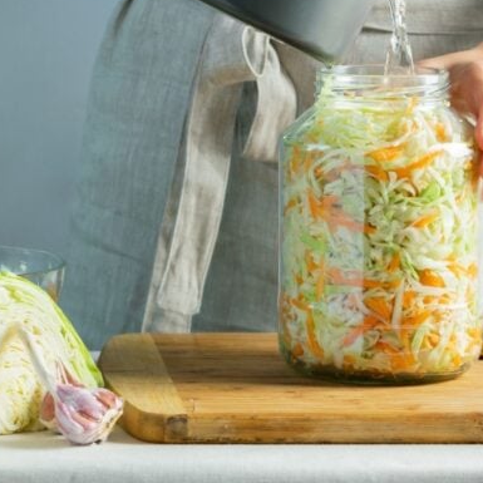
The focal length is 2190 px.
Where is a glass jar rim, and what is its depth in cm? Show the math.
Location: (383, 80)
Edges: (318, 78), (448, 83)
Span in the image = √((448 - 318)² + (83 - 78)²) = 130 px
Real span ≈ 9.4 cm
Distance = focal length × real span / span in the image = 2190 × 9.4 / 130 = 158.4 cm
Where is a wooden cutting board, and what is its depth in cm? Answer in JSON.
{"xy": [355, 413], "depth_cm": 150.0}
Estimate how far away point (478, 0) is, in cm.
199.6
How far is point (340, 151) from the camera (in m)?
1.55
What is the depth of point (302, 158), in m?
1.57
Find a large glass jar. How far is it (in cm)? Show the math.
Location: (379, 231)
Edges: (376, 68), (382, 382)
Span in the image = √((382 - 376)² + (382 - 68)²) = 314 px
Real span ≈ 22.4 cm
Distance = focal length × real span / span in the image = 2190 × 22.4 / 314 = 156.2 cm
